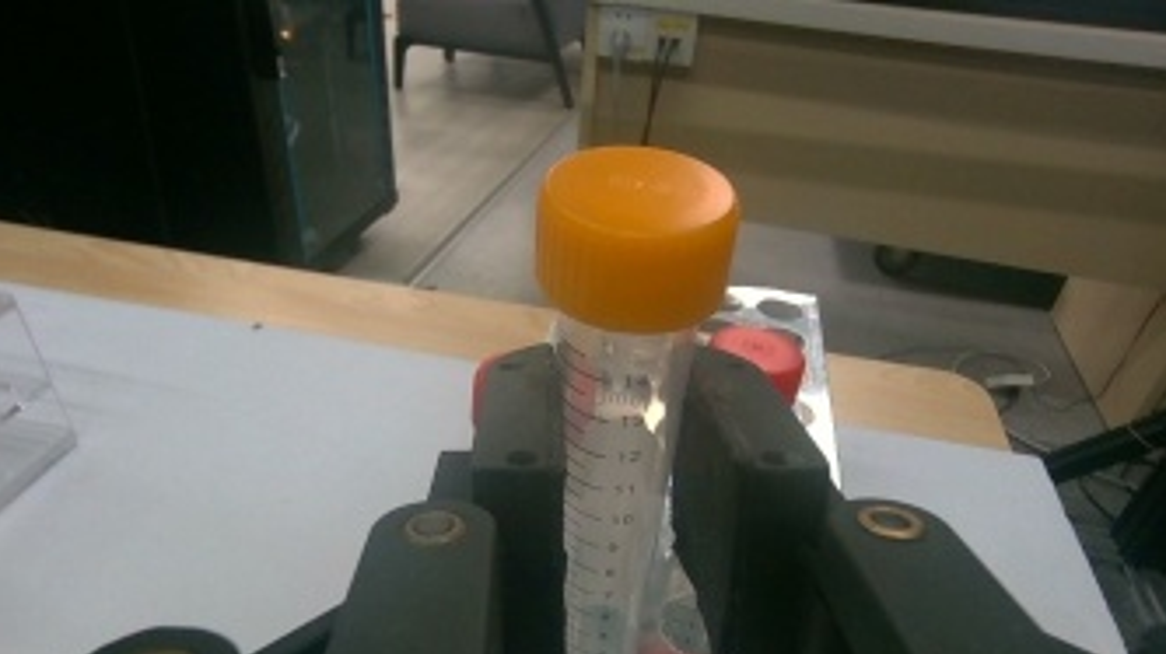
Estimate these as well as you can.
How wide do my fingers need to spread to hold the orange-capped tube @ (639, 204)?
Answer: 2.0 centimeters
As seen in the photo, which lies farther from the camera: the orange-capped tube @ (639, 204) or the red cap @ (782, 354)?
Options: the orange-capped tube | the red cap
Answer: the red cap
